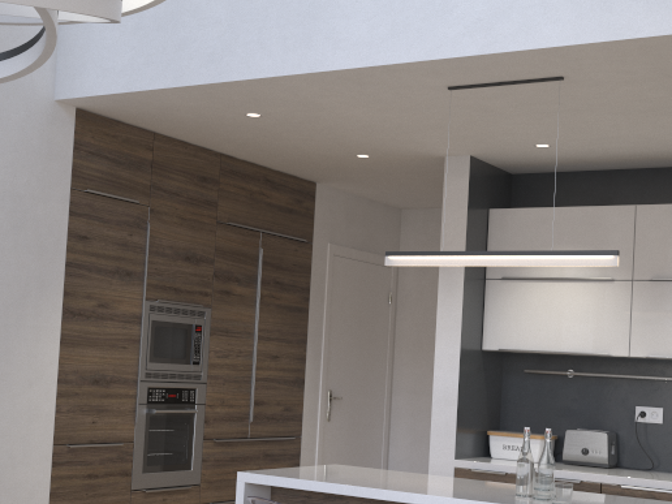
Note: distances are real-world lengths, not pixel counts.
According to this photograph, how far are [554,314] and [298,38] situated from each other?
2.34m

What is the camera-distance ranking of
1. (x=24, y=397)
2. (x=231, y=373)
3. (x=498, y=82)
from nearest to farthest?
(x=498, y=82), (x=24, y=397), (x=231, y=373)

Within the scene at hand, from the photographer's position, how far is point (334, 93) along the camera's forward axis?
5.09m

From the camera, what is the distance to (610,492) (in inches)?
226

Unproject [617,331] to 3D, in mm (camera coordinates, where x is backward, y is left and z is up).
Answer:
(-6112, -1475, -419)

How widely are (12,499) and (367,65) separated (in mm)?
2558

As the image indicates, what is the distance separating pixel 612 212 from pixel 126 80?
2.65 m

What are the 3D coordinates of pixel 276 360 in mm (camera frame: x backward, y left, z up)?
(-7143, 369, -672)

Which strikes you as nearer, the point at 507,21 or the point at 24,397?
the point at 507,21

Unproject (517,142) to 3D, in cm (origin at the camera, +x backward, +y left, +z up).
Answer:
(-595, -92, 55)

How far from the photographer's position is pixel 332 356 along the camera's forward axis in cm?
772

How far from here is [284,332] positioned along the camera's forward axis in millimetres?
7221

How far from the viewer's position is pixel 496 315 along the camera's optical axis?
646cm

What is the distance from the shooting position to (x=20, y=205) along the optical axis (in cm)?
531

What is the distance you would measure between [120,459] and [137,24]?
220 cm

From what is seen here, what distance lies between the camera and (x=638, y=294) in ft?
19.9

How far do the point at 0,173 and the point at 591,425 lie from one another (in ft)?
11.3

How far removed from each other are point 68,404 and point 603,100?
2.86 m

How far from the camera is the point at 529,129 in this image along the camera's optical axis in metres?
5.64

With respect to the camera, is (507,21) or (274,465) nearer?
(507,21)

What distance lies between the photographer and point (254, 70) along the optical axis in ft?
16.1

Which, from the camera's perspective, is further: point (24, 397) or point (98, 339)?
point (98, 339)

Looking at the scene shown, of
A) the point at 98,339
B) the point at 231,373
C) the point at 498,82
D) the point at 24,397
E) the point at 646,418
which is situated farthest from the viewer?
the point at 231,373
